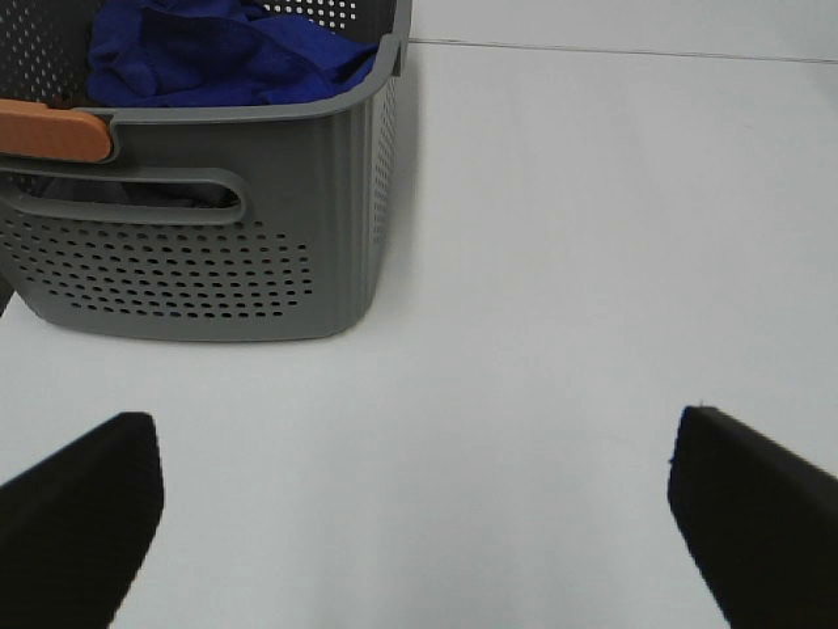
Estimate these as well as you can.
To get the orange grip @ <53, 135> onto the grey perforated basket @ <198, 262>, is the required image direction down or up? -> down
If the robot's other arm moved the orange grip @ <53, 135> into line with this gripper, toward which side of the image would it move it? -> right
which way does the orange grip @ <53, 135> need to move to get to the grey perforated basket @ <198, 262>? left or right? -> right
